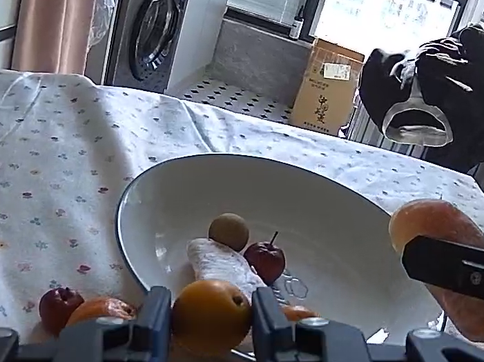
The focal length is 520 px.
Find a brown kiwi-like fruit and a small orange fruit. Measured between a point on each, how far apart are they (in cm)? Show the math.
Brown kiwi-like fruit: pixel (228, 229), depth: about 31.9 cm
Small orange fruit: pixel (210, 322), depth: about 14.2 cm
Difference across the image: about 1.4 cm
Depth difference = 31.9 - 14.2 = 17.7 cm
Straight-line distance = sqrt(difference across the image^2 + depth difference^2) = sqrt(1.4^2 + 17.7^2) = 17.8 cm
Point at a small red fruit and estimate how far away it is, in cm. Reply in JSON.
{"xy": [60, 300], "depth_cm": 23.9}
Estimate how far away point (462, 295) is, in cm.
17.3
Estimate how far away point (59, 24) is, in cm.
119.3
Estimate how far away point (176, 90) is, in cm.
246.8
